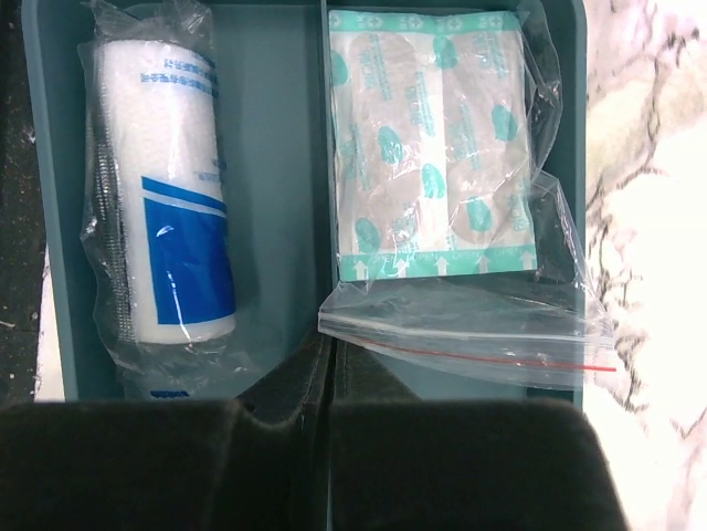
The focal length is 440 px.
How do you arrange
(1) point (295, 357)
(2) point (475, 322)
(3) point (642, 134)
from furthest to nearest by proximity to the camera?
(3) point (642, 134)
(2) point (475, 322)
(1) point (295, 357)

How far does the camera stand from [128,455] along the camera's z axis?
31mm

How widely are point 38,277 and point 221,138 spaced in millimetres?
85

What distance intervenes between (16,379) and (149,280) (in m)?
0.086

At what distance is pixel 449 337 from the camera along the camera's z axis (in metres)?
0.133

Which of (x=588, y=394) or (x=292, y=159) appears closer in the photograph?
(x=292, y=159)

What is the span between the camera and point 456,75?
13.7 centimetres

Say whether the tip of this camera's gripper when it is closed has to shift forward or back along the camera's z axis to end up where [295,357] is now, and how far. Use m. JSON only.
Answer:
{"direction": "back", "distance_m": 0.045}

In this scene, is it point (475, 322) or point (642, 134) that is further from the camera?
point (642, 134)

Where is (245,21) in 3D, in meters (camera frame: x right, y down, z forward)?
(-0.036, -0.079, 0.138)

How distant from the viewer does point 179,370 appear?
13.7cm

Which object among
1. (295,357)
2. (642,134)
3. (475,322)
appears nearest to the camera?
(295,357)

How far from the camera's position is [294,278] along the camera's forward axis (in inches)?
5.89

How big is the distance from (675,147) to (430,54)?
0.106m

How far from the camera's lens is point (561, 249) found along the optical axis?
0.136 m

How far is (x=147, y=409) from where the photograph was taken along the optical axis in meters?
0.034

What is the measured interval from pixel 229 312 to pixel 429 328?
0.062m

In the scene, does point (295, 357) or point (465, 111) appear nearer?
point (295, 357)

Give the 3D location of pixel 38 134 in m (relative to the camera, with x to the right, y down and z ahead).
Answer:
(-0.085, -0.036, 0.115)

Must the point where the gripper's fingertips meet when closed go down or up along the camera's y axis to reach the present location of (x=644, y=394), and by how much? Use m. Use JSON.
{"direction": "down", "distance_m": 0.032}

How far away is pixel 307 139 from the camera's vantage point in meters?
0.145

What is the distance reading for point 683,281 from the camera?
0.562ft

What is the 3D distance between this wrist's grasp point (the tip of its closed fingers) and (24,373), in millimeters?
118

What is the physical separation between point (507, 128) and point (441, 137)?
21 millimetres

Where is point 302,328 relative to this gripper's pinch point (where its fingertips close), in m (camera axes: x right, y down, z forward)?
(-0.013, 0.001, 0.002)

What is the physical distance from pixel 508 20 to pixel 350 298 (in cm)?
10.1

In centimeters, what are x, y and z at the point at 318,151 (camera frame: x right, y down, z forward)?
(-1.3, -3.9, 14.6)
